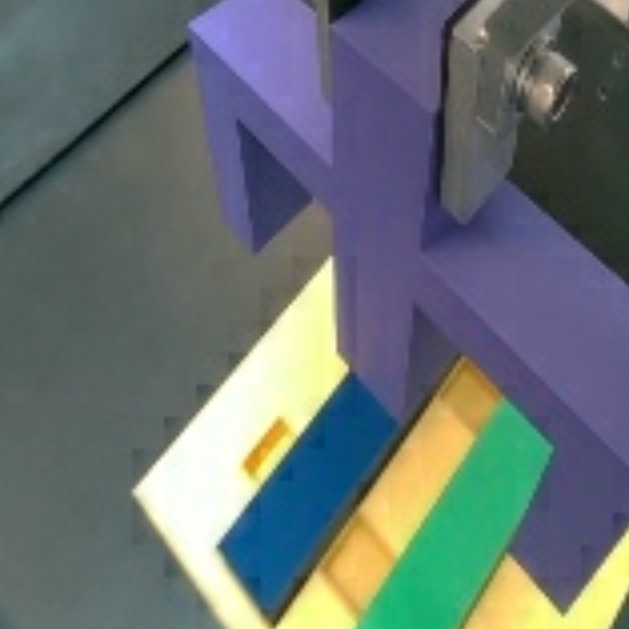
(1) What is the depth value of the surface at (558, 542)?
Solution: 16.0 cm.
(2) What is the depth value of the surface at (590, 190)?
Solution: 41.2 cm.
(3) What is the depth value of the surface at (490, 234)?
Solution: 15.0 cm.
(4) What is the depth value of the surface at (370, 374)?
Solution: 20.3 cm.
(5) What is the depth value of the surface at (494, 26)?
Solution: 10.3 cm.
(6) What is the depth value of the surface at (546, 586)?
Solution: 17.7 cm.
